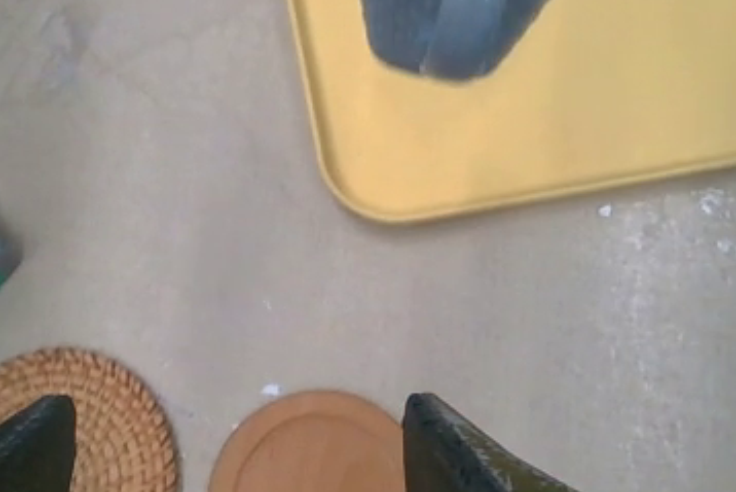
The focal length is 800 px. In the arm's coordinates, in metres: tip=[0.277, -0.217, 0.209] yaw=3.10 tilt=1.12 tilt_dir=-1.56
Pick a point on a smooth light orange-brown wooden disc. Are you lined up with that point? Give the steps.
Smooth light orange-brown wooden disc: pixel (305, 490)
Where the gripper would land if lowered vertically: (311, 473)
Gap right in the picture ≈ -0.003 m
Gap up in the picture ≈ -0.006 m
Picture right, in the arm's axes = (cos(yaw), sin(yaw)) = (cos(3.10), sin(3.10)) = (-0.999, 0.042)
Picture up, in the arm's axes = (-sin(yaw), cos(yaw)) = (-0.042, -0.999)
Move = gap right × picture right + gap up × picture up = -0.003 × (-0.999, 0.042) + (-0.006) × (-0.042, -0.999) = (0.003, 0.006) m
Goal = tip + move = (0.277, -0.217) + (0.003, 0.006) = (0.280, -0.211) m
Distance to move = √(0.003² + 0.006²) = 0.007 m
Lined up (within 0.02 m)? 0.007 < 0.02, so yes
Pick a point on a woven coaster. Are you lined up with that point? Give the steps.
Woven coaster: pixel (128, 476)
Where the gripper would land if lowered vertically: (311, 473)
Gap right in the picture ≈ -0.076 m
Gap up in the picture ≈ 0.000 m
Picture right, in the arm's axes = (cos(yaw), sin(yaw)) = (cos(3.10), sin(3.10)) = (-0.999, 0.042)
Picture up, in the arm's axes = (-sin(yaw), cos(yaw)) = (-0.042, -0.999)
Move = gap right × picture right + gap up × picture up = -0.076 × (-0.999, 0.042) + 0.000 × (-0.042, -0.999) = (0.076, -0.003) m
Goal = tip + move = (0.277, -0.217) + (0.076, -0.003) = (0.353, -0.220) m
Distance to move = √(0.076² + (-0.003)²) = 0.076 m
Lined up (within 0.02 m)? 0.076 ≥ 0.02, so no
